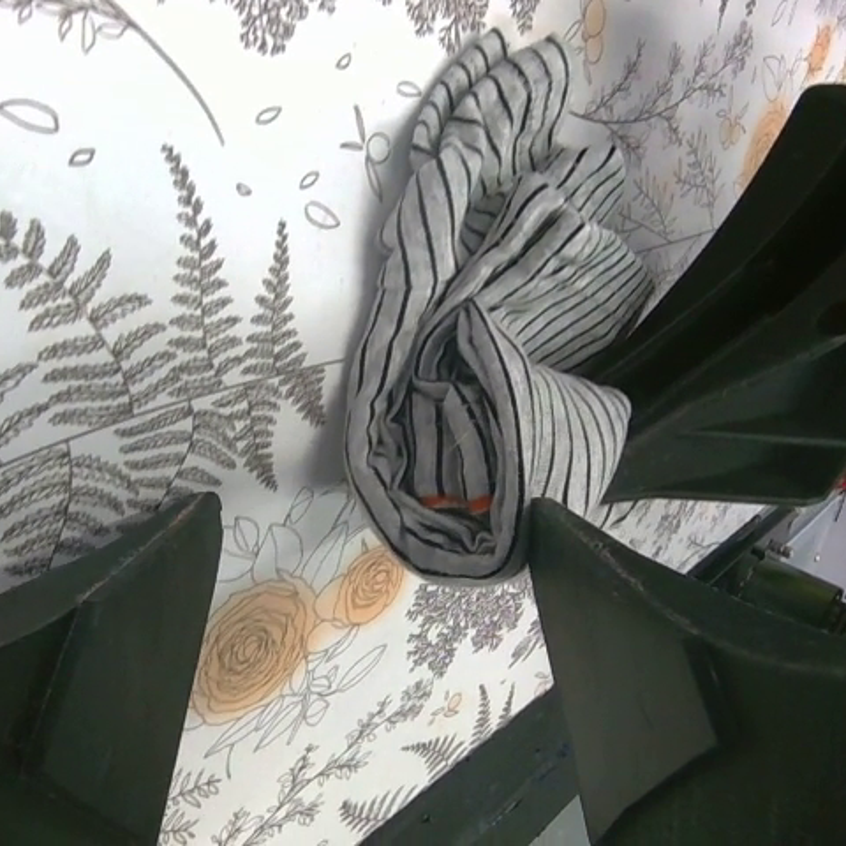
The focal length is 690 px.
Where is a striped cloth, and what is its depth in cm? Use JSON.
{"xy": [506, 277], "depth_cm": 17.0}
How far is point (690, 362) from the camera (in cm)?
19.7
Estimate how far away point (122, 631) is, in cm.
9.6
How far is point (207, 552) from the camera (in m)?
0.14
